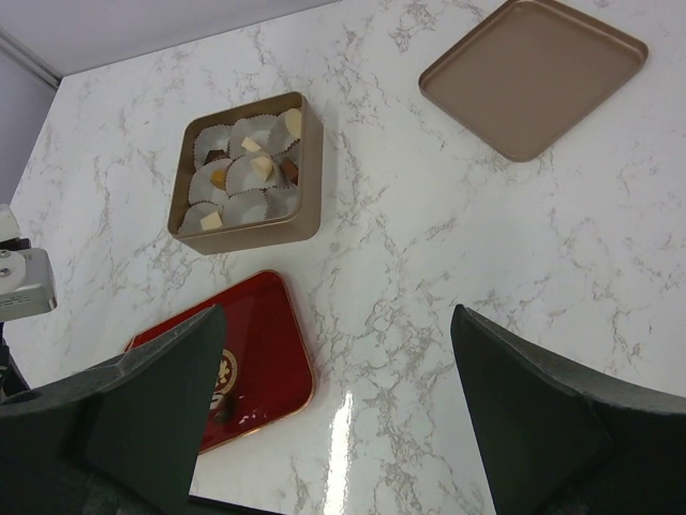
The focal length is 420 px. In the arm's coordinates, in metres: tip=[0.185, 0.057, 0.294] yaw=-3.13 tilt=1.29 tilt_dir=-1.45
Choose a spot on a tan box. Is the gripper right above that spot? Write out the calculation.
Tan box: at (298, 225)
Where the gripper would land: (446, 392)
Gap right in the picture ≈ -0.143 m
Gap up in the picture ≈ 0.186 m
Picture right, in the arm's axes = (cos(yaw), sin(yaw)) = (cos(-3.13), sin(-3.13)) = (-1.000, -0.012)
Picture up, in the arm's axes = (-sin(yaw), cos(yaw)) = (0.012, -1.000)
Move = gap right × picture right + gap up × picture up = -0.143 × (-1.000, -0.012) + 0.186 × (0.012, -1.000) = (0.145, -0.184) m
Goal = tip + move = (0.185, 0.057) + (0.145, -0.184) = (0.330, -0.127) m
Distance to move = √(0.145² + (-0.184)²) = 0.234 m
Lined up (within 0.02 m)? 0.234 ≥ 0.02, so no
